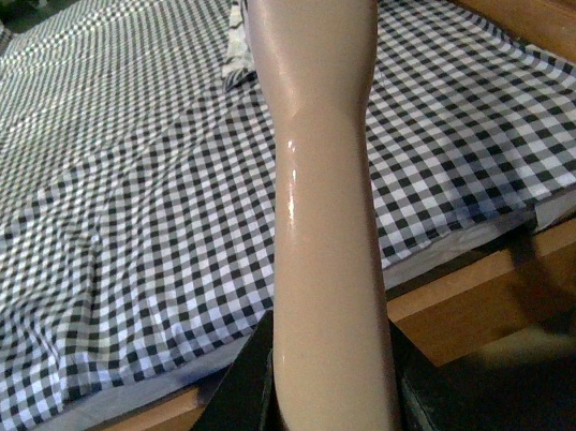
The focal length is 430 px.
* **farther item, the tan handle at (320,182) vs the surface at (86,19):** the surface at (86,19)
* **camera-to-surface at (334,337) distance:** 0.08 meters
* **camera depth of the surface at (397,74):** 0.53 meters
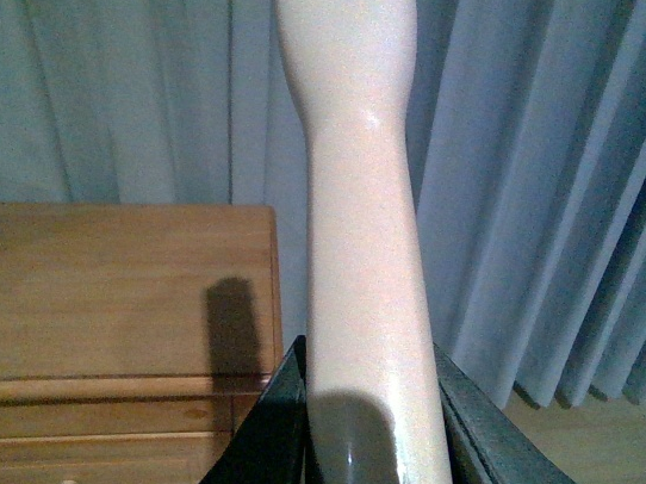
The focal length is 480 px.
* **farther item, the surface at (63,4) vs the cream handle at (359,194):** the surface at (63,4)
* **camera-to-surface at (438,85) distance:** 0.72 meters
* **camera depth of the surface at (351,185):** 0.09 meters
